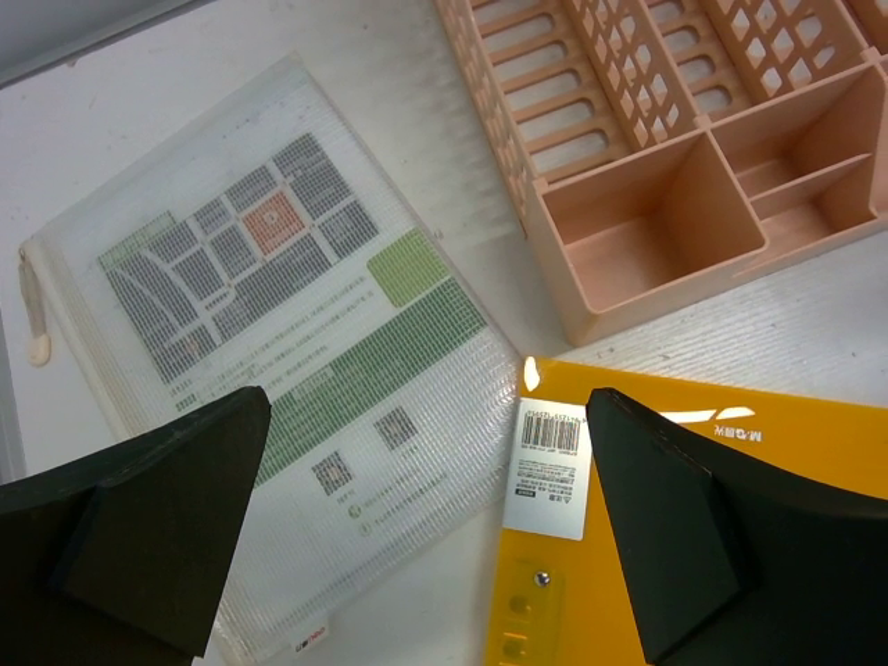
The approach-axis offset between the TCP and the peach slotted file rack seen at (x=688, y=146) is 5.8 in.
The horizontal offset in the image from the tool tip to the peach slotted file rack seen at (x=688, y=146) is 4.7 in right.
